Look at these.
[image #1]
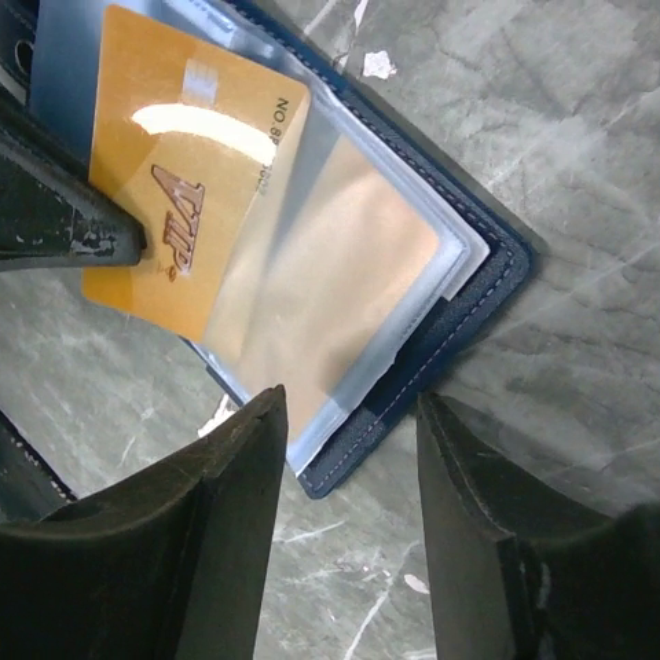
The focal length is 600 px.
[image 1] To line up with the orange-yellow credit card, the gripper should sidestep left.
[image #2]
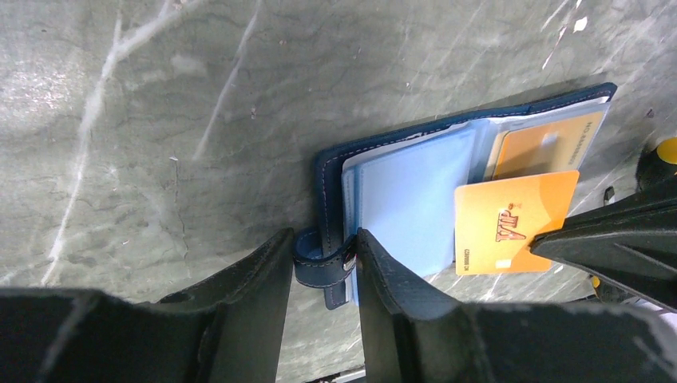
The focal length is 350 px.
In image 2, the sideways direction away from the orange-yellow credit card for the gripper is left.
